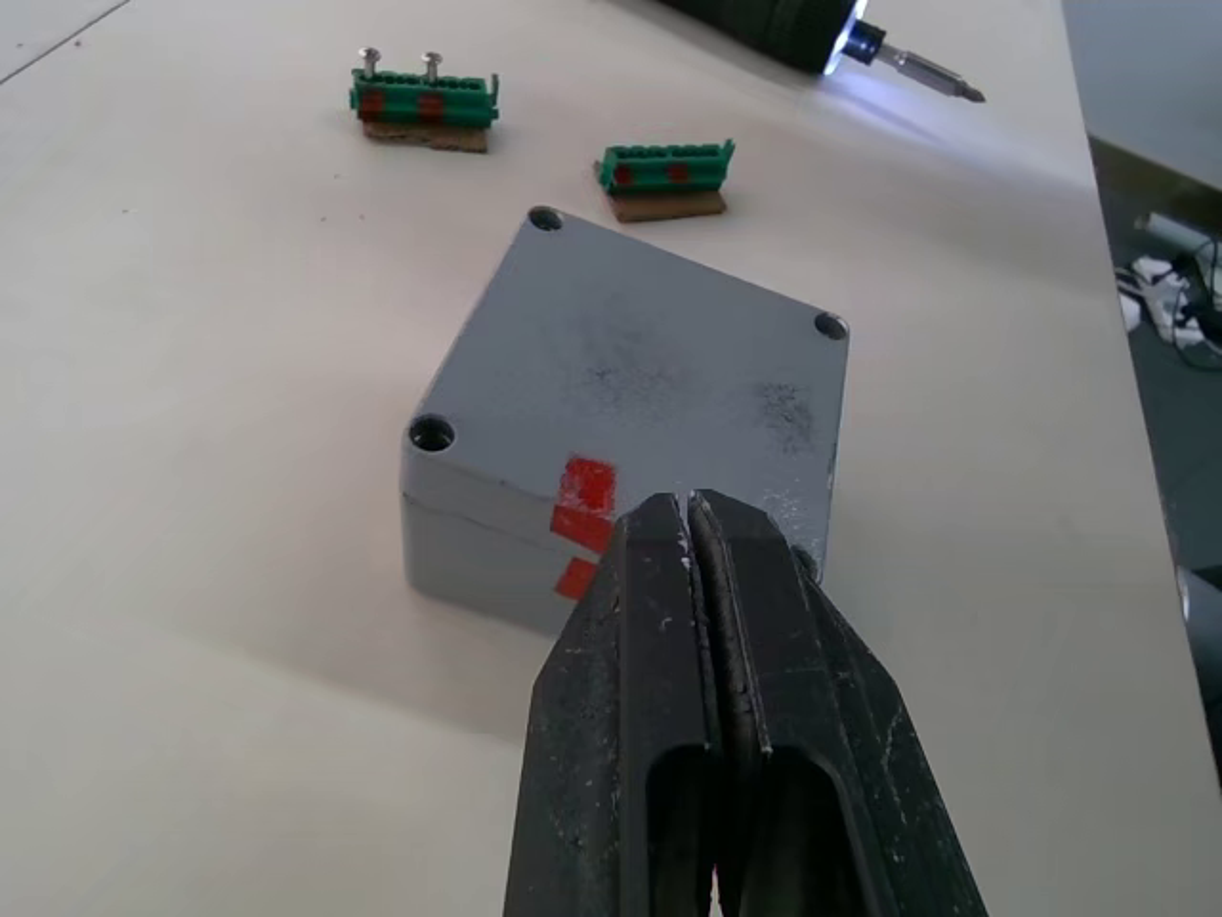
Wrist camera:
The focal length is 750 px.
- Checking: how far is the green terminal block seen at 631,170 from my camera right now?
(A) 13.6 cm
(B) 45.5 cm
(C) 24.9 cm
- C
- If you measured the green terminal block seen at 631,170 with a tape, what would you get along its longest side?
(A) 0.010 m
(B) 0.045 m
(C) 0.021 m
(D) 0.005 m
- B
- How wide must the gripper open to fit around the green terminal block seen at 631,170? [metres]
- 0.015 m
